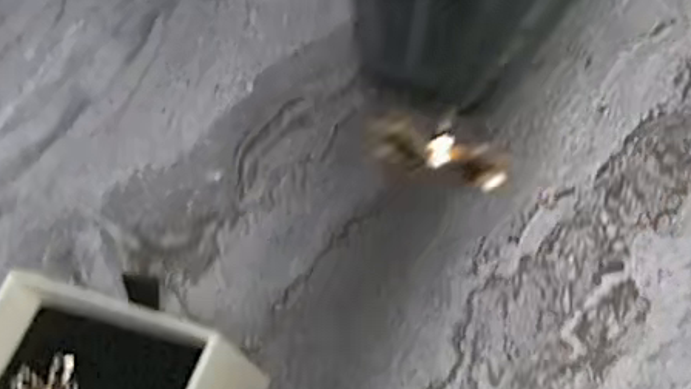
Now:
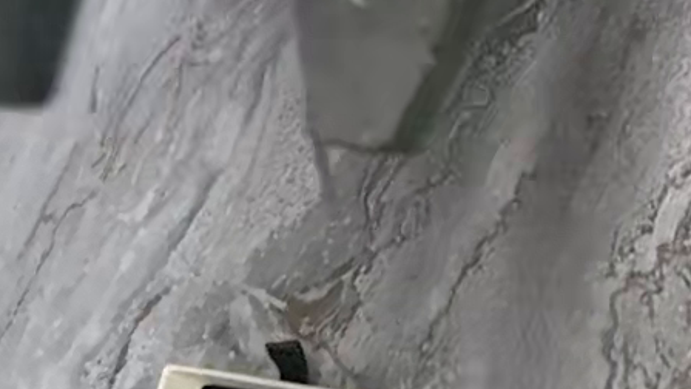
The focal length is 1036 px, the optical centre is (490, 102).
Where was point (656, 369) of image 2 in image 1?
[500, 365]
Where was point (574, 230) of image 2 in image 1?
[445, 227]
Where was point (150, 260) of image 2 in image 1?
out of view
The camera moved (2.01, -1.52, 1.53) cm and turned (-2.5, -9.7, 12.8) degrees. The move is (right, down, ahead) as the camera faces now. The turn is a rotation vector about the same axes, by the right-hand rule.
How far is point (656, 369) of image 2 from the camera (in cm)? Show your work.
Same point in image 1: (500, 365)
Lens distortion: small, but non-square pixels can throw off triangulation
Depth ≈ 24.4 cm
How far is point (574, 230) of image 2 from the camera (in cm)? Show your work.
Same point in image 1: (445, 227)
Lens distortion: small, but non-square pixels can throw off triangulation
Depth ≈ 27.2 cm
